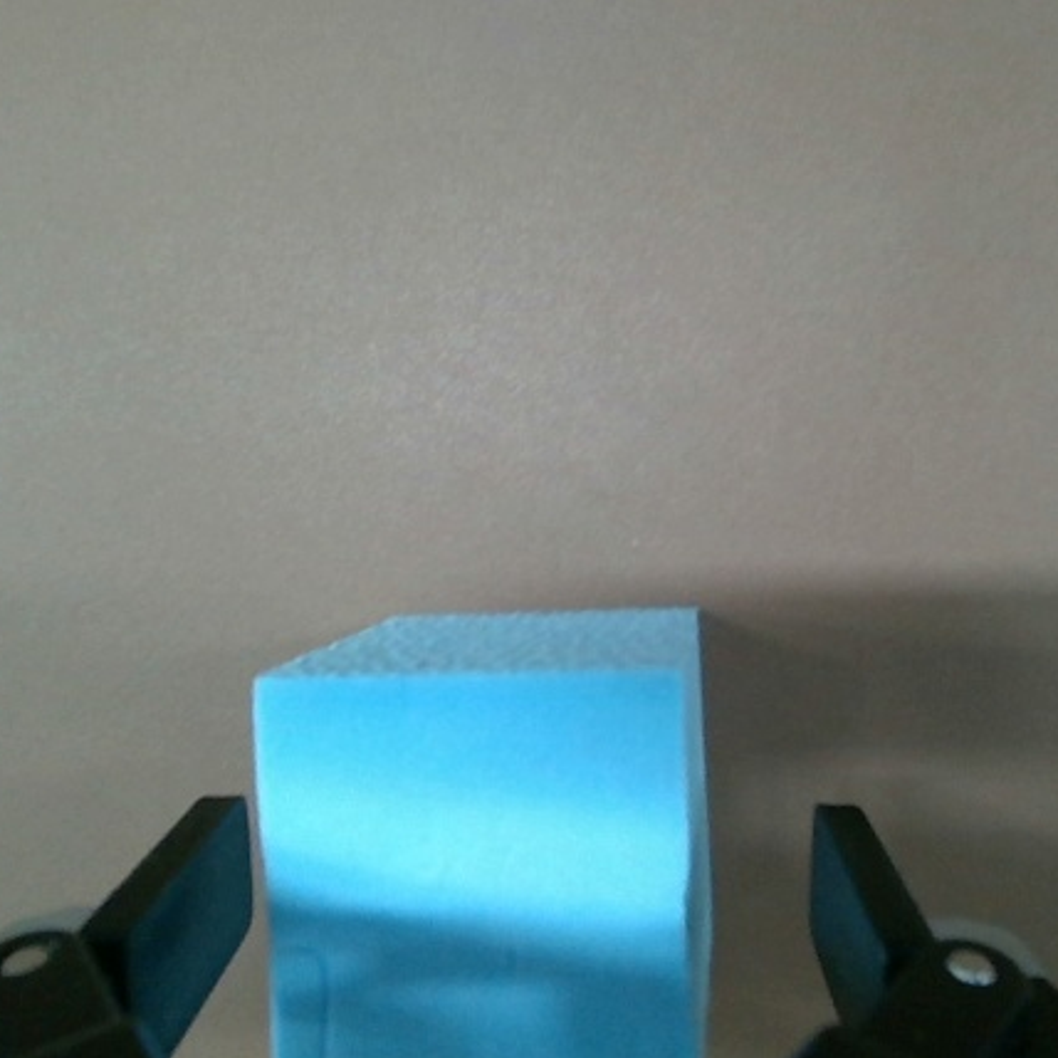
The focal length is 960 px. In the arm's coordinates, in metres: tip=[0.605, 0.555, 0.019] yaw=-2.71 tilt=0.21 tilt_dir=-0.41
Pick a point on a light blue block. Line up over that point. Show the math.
Light blue block: at (483, 782)
Where the gripper would land: (539, 824)
Error right in the picture: about 0.003 m
Error up in the picture: about 0.021 m
Picture right, in the arm's axes = (cos(yaw), sin(yaw)) = (cos(-2.71), sin(-2.71)) = (-0.908, -0.418)
Picture up, in the arm's axes = (-sin(yaw), cos(yaw)) = (0.418, -0.908)
Move = error right * picture right + error up * picture up = 0.003 * (-0.908, -0.418) + 0.021 * (0.418, -0.908) = (0.006, -0.020) m
New position = tip + move = (0.605, 0.555) + (0.006, -0.020) = (0.611, 0.535) m
Distance to move = sqrt(0.006^2 + (-0.020)^2) = 0.021 m
Already lined up (within 0.02 m)? 0.021 >= 0.02, so no
